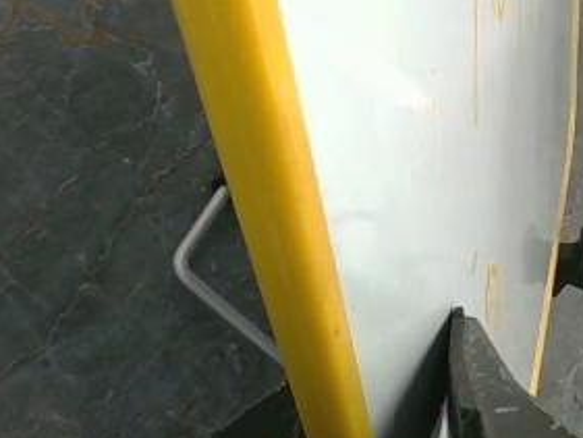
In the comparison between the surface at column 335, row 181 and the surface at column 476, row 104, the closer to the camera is the surface at column 335, row 181.
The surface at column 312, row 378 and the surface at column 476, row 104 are 8.6cm apart.
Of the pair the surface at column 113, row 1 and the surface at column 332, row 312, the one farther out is the surface at column 113, row 1.
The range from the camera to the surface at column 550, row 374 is 38.4cm.
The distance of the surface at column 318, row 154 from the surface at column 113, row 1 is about 23.9cm.
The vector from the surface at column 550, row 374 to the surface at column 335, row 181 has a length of 33.7cm.
